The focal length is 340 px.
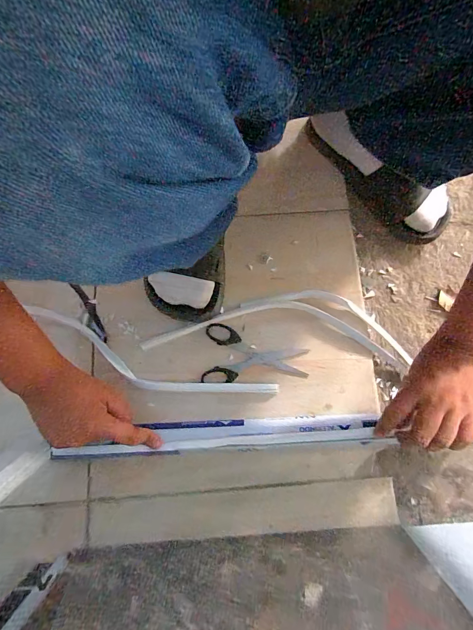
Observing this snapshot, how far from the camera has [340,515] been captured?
0.443m

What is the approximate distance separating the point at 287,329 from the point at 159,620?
349 mm

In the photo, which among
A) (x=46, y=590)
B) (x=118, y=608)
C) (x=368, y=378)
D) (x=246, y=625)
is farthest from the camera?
(x=368, y=378)

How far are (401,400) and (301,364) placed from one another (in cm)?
13.8

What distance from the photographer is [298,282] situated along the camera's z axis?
52.0 centimetres

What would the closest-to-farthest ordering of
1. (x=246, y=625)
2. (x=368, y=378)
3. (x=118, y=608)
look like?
(x=246, y=625) → (x=118, y=608) → (x=368, y=378)

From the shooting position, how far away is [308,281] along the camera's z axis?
1.705ft

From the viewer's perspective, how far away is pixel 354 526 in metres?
0.431

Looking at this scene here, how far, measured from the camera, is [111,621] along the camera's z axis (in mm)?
323

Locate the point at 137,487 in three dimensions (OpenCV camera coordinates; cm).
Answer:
(-13.4, 23.5, 47.3)

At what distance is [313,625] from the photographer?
299 millimetres

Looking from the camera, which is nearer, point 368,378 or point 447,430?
point 447,430

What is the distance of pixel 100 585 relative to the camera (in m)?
0.373

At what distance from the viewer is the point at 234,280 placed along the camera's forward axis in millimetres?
519

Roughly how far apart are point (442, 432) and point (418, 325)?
198 mm

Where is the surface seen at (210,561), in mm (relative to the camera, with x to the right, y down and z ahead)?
(-30, 281, 392)

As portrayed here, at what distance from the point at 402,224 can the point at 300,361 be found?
272 millimetres

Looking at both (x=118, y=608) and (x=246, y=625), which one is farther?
(x=118, y=608)

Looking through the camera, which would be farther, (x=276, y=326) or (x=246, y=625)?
(x=276, y=326)

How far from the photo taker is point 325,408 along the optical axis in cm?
47.1

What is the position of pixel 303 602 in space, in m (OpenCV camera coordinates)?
(0.064, 0.276, 0.325)

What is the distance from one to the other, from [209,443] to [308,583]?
0.179 meters

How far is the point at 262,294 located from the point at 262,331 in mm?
57
